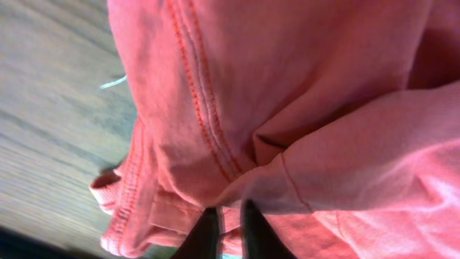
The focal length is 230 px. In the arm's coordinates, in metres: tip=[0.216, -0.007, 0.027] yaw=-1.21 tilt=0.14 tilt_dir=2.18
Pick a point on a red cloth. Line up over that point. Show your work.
Red cloth: pixel (296, 93)
Going straight down, the gripper lands at: (232, 198)
Gap right in the picture ≈ 0.023 m
Gap up in the picture ≈ 0.042 m
Picture right, in the arm's axes = (cos(yaw), sin(yaw)) = (cos(-1.21), sin(-1.21)) = (0.353, -0.936)
Picture up, in the arm's axes = (-sin(yaw), cos(yaw)) = (0.936, 0.353)
Move = gap right × picture right + gap up × picture up = 0.023 × (0.353, -0.936) + 0.042 × (0.936, 0.353) = (0.047, -0.007) m
New position = tip + move = (0.216, -0.007) + (0.047, -0.007) = (0.263, -0.014) m
Distance to move = √(0.047² + (-0.007)²) = 0.048 m
Lined up before moving (within 0.02 m)? 0.048 ≥ 0.02, so no
